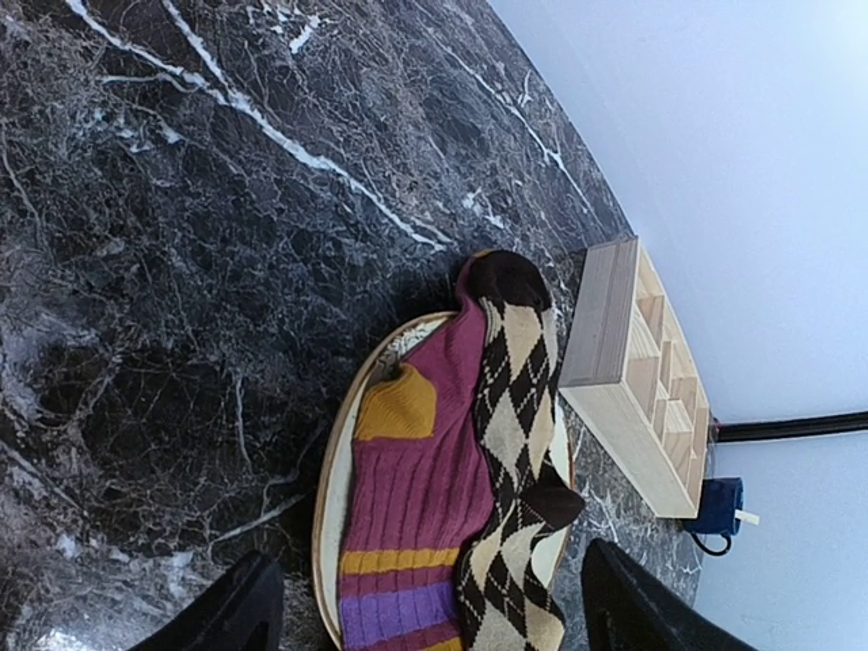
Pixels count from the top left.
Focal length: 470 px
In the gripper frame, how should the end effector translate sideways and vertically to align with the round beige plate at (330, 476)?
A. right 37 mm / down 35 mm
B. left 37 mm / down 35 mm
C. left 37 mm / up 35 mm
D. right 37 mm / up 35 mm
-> B
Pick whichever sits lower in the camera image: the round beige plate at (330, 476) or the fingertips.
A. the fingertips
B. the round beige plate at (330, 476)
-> A
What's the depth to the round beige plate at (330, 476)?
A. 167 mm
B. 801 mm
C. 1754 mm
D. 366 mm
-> A
